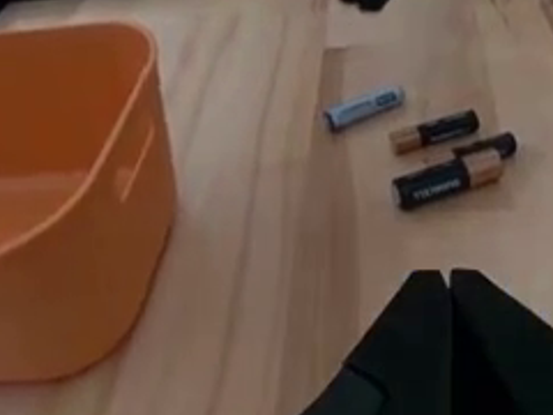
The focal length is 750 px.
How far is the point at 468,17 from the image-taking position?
1.420 ft

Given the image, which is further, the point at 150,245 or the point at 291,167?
the point at 291,167

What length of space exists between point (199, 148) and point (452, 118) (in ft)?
0.422

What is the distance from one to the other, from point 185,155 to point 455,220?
5.72 inches

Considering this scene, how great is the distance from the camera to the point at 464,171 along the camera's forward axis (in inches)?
12.39

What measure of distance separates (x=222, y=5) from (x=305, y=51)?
96 mm

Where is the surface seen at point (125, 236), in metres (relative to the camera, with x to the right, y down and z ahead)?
(-0.055, 0.010, 0.287)

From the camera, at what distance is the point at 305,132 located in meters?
0.378

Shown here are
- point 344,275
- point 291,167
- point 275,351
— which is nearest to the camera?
point 275,351

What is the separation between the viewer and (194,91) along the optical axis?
43.0 centimetres

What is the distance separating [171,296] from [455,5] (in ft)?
0.853

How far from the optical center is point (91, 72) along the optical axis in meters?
0.354

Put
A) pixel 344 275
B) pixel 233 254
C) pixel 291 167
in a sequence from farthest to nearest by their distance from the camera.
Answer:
pixel 291 167 > pixel 233 254 > pixel 344 275

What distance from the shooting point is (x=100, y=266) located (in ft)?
0.894

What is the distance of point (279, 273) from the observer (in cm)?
30.9

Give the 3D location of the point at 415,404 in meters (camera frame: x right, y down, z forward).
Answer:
(0.013, 0.018, 0.067)

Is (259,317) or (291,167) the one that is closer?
(259,317)

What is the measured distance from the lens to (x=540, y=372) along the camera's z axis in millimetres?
71

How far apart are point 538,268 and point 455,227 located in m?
0.040

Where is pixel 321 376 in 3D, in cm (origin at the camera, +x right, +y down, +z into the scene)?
(1.7, 6.0, 26.6)

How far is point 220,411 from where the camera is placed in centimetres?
26.5

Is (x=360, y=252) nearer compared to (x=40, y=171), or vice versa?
(x=360, y=252)

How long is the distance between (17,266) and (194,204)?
0.121 m
